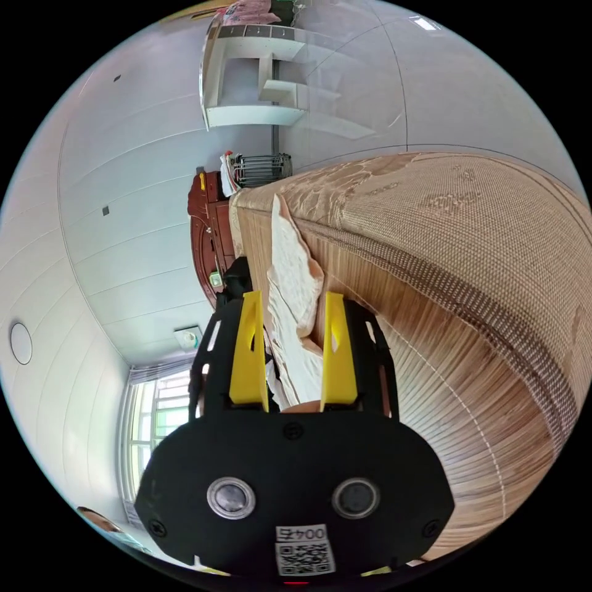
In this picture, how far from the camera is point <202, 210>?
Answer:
1.72 m
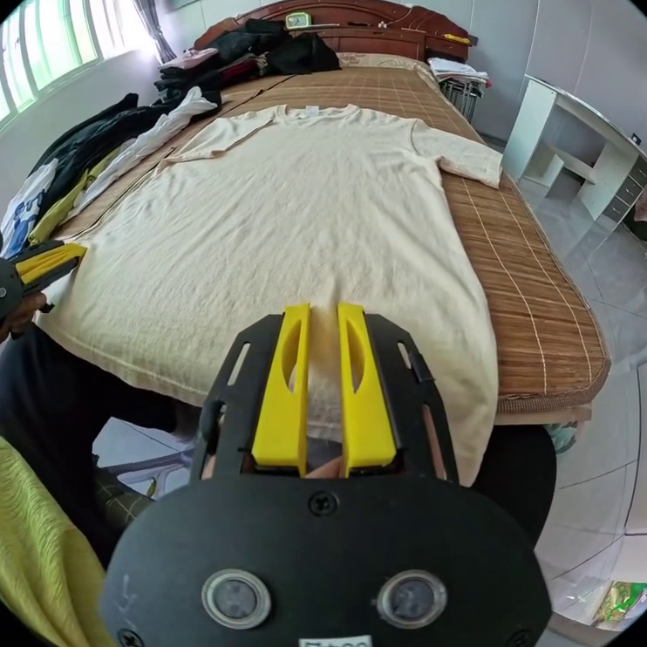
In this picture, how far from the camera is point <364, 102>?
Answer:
0.62 m
